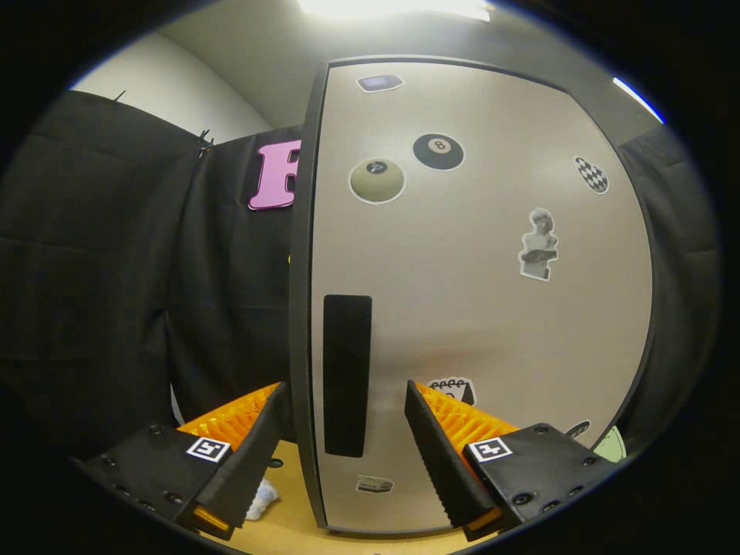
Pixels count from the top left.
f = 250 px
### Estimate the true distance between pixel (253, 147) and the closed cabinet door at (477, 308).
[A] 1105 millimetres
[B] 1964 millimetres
A

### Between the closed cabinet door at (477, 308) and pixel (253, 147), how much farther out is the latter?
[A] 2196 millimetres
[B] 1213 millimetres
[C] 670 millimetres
C

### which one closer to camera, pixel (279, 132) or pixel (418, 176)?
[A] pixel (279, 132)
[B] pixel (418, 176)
B

